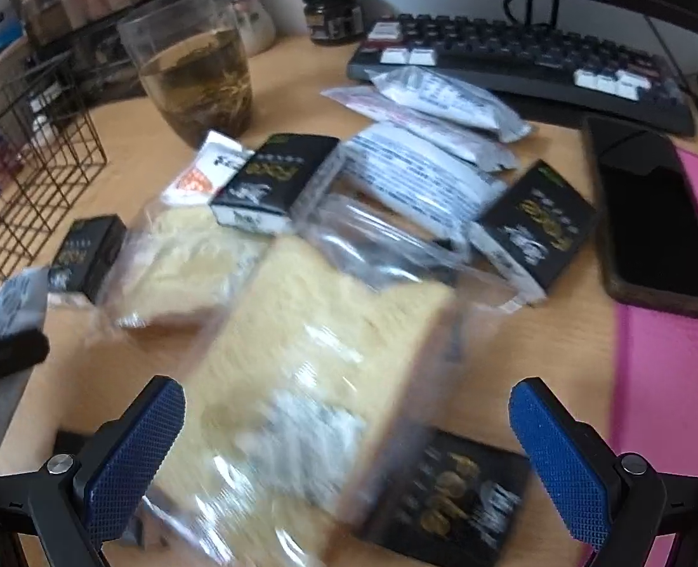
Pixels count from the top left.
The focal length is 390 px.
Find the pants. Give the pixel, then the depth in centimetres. not in view
Give a pixel on a bagged bread slice, and its distance along the optical axis in centimetres. (309, 380), 12.0 centimeters
Depth of the keyboard near (525, 63) from the viewer? 25.6 centimeters
distance camera the phone 16.8 centimeters
